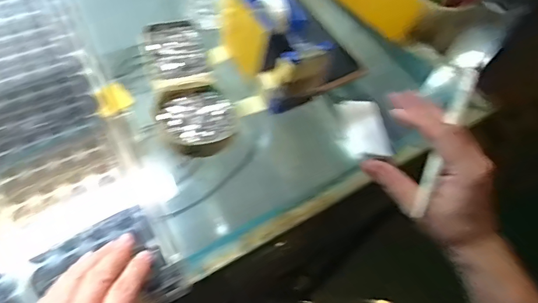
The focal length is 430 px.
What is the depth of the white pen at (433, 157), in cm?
36.7
